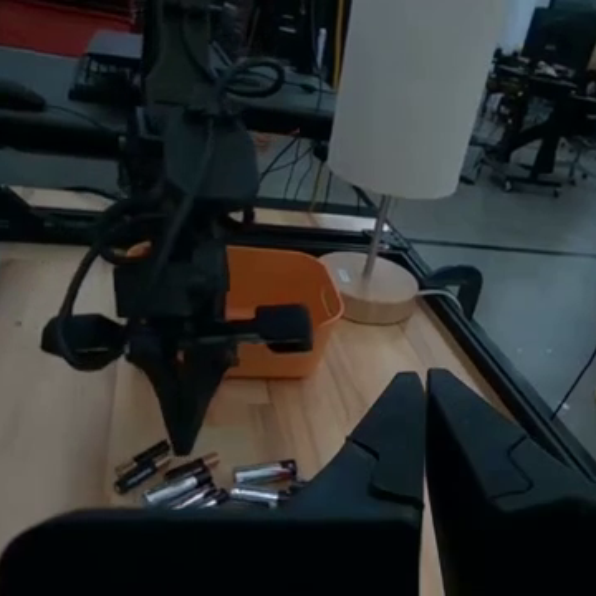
[request] Homework: given the wrist camera view, must the robot's hand move up or down to point directly at the silver battery at column 277, row 471? Reply in plain English.
[reply] Move down in the image.
[request] so is the silver battery at column 277, row 471 left of the tool tip or what
Return a boolean.
[reply] True
[request] Along the approach vector, what's the offset from the TCP to the silver battery at column 277, row 471? Reply in plain English.
[reply] Around 25.4 cm forward.
